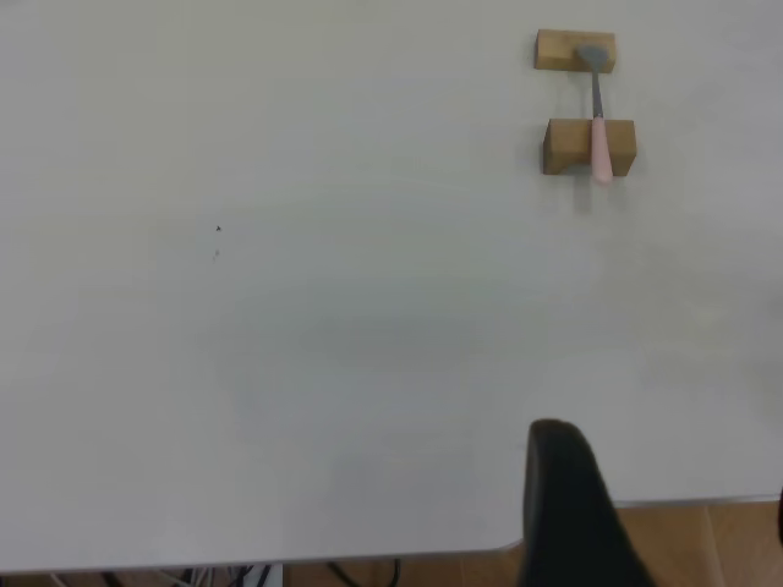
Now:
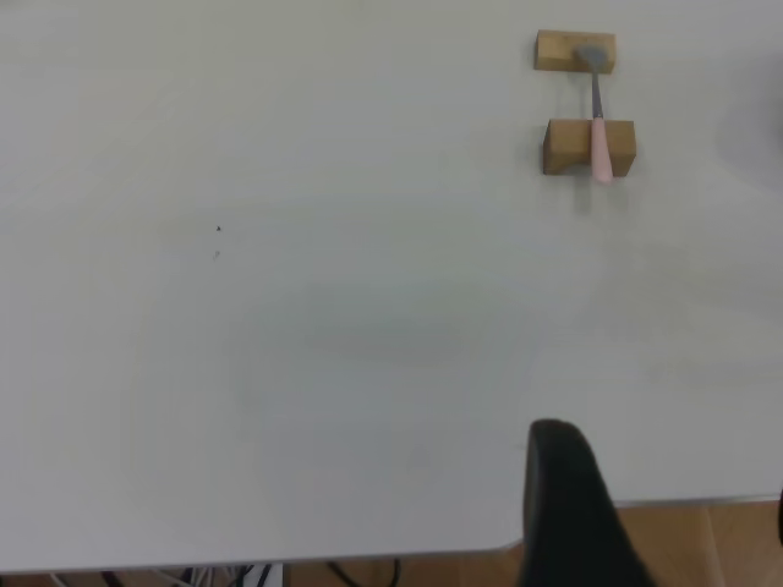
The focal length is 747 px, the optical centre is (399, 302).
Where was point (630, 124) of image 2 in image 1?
[630, 123]
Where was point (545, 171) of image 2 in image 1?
[544, 171]
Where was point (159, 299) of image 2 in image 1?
[159, 299]
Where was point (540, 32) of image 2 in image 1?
[540, 31]
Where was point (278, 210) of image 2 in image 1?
[278, 210]
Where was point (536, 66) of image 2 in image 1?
[536, 66]
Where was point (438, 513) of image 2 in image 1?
[439, 513]
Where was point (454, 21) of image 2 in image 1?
[454, 20]
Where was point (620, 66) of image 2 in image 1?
[620, 65]
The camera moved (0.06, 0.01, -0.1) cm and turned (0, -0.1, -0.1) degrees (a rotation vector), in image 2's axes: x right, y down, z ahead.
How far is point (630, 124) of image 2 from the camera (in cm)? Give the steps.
Match in image 1: (630, 123)
Lens distortion: small
Corrected for the turn = (630, 123) rotated by (0, 0.1, 0.1) degrees = (632, 123)
Shift in x = 632 - 630 = 2 px, too small to triangulate
Depth: about 53.9 cm
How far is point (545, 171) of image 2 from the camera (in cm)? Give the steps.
Match in image 1: (544, 171)
Lens distortion: small
Corrected for the turn = (544, 171) rotated by (0, 0.1, 0.1) degrees = (546, 171)
Shift in x = 546 - 545 = 1 px, too small to triangulate
Depth: about 57.3 cm
